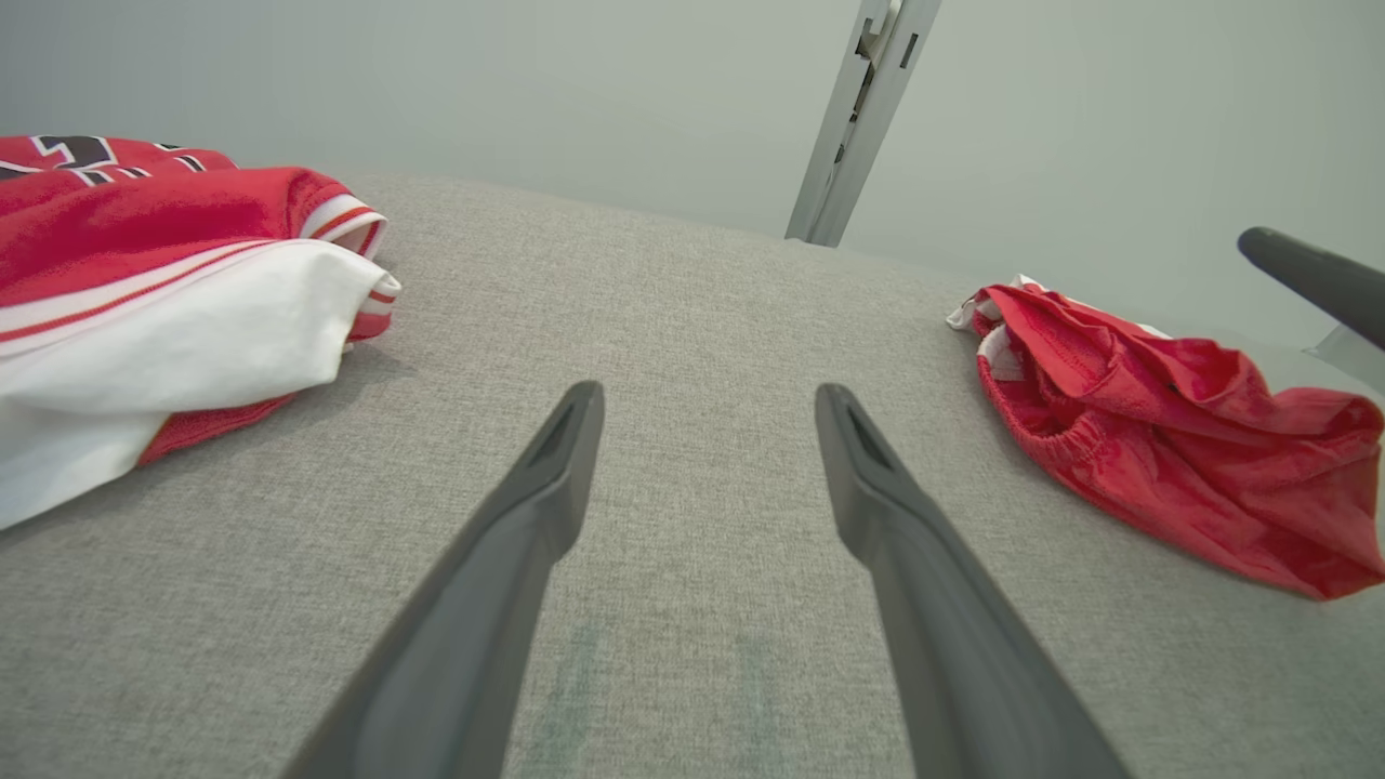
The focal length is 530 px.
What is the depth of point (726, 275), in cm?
32.1
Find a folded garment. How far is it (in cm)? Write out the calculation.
Location: (1169, 433)
Edges: (1137, 529), (1207, 339)
Size in pixels = √((1207 − 1137)² + (529 − 339)²) = 202 px
Actual size ≈ 8.3 cm
Depth = focal length × actual size / size in pixels = 530 × 8.3 / 202 = 21.8 cm
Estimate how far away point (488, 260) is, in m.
0.282
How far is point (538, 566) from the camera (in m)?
0.074
